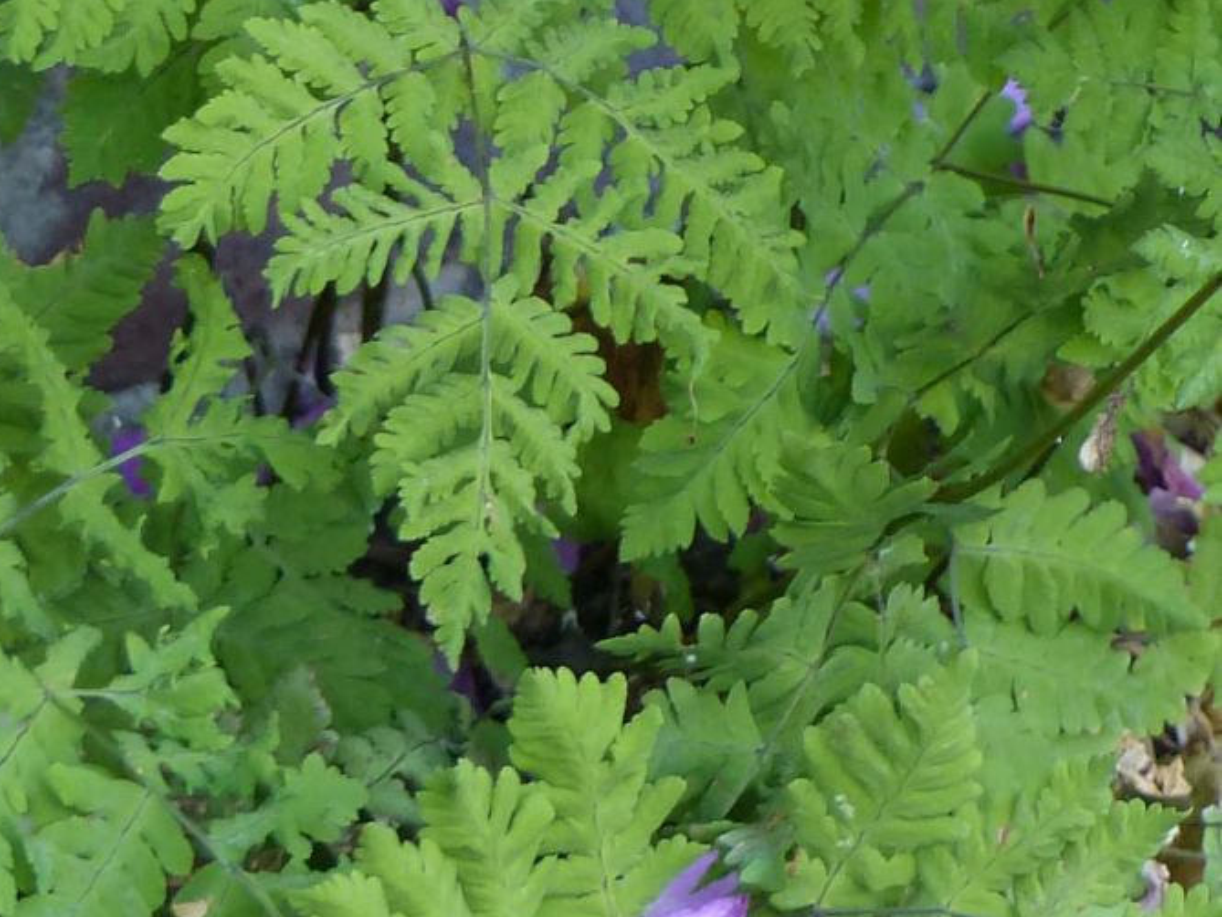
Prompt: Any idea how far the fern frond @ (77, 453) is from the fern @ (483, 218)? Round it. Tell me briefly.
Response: My estimate is 4 inches.

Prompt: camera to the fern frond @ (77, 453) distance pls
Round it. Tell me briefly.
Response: Its depth is about 23 inches.

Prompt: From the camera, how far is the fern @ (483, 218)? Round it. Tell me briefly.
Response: That's 23 inches.

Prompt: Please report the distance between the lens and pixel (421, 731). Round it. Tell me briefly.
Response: I'd say 25 inches.

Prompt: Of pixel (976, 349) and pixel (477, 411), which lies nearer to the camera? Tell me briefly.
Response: I'd say pixel (477, 411).

